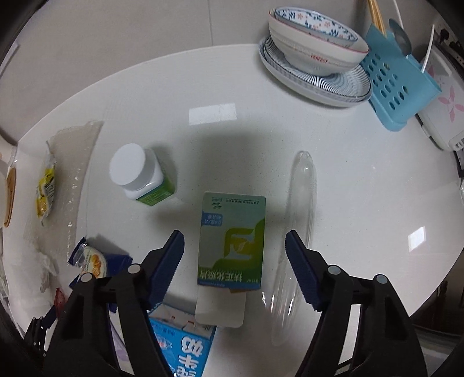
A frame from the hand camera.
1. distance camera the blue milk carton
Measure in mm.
116 mm
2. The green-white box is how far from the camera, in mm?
128 mm
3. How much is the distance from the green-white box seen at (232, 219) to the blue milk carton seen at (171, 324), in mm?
112 mm
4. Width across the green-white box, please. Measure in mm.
46 mm
